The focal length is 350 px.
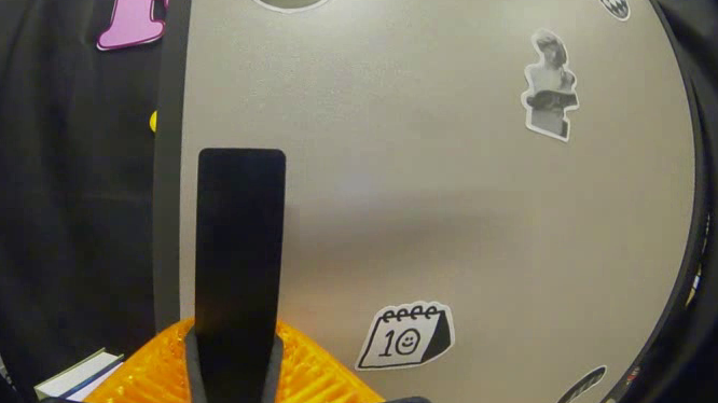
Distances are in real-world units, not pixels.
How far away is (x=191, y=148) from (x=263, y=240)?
0.201ft

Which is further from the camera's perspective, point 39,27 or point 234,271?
point 39,27

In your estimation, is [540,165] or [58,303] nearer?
[540,165]

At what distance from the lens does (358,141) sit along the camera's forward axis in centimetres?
14.5

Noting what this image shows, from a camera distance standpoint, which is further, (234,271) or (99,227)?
(99,227)

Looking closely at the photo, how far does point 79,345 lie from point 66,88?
67.5 cm

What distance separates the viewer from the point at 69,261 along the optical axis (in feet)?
1.76

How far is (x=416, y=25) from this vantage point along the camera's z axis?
144mm

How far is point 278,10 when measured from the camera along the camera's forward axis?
0.450 feet

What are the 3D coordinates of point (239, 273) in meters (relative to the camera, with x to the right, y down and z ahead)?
(-0.039, 0.029, 0.114)

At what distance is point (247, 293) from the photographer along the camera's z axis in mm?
115

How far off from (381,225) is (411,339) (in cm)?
6.5

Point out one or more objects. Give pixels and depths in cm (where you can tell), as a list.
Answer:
- tall black handle [240, 273]: 11.4 cm
- calendar sticker [405, 334]: 15.5 cm
- statue sticker [551, 85]
- cabinet door [457, 209]: 15.2 cm

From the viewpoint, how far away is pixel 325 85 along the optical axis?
0.14m

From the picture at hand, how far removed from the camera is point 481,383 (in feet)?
0.54

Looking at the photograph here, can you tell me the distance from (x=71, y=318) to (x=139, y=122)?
0.52 metres

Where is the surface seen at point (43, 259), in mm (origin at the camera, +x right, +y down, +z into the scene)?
(-656, 165, 527)

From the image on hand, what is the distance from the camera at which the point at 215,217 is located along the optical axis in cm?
11.0
